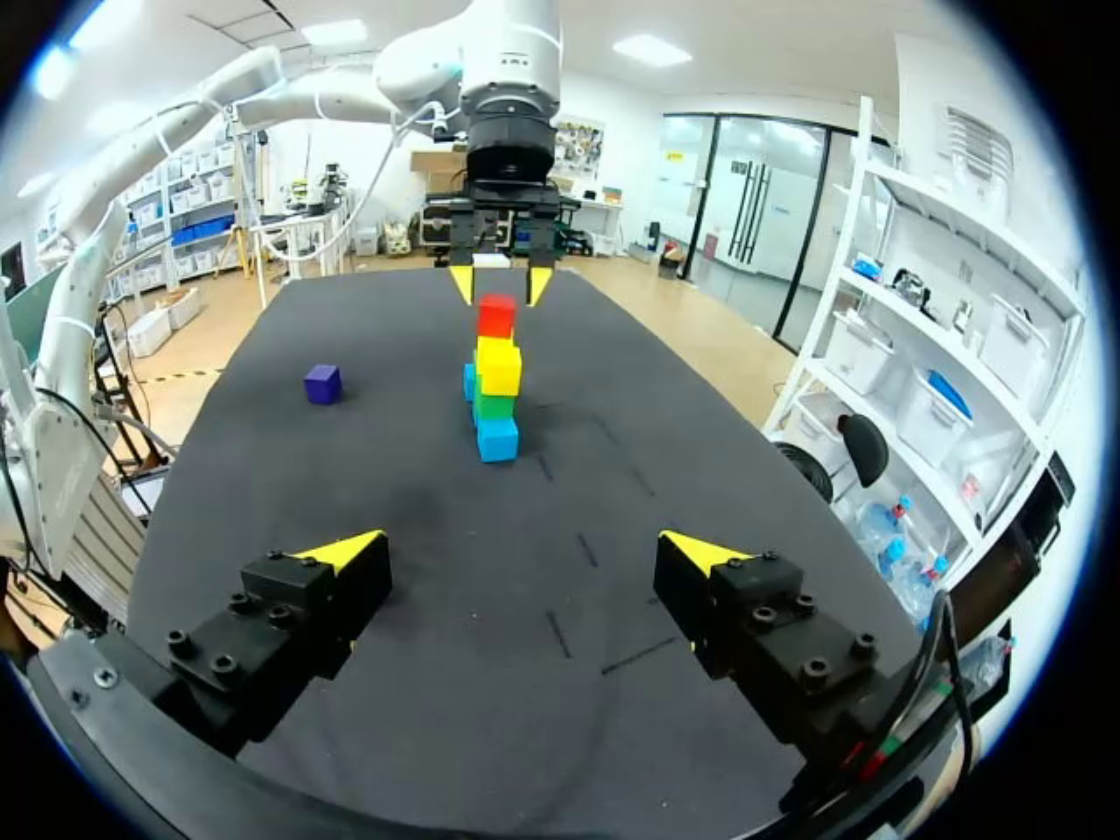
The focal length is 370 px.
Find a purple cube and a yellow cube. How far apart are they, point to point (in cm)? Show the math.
Purple cube: at (324, 380), depth ≈ 33.7 cm
Yellow cube: at (499, 359), depth ≈ 29.1 cm
Offset in the image plane ≈ 18.9 cm
Depth offset = 33.7 − 29.1 = 4.6 cm
Distance = √(offset in the image plane² + depth offset²) = √(18.9² + 4.6²) = 19.5 cm
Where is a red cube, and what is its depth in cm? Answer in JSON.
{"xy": [496, 307], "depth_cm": 30.6}
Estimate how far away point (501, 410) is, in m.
0.32
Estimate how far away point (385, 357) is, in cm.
43.9
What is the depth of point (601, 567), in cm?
24.7
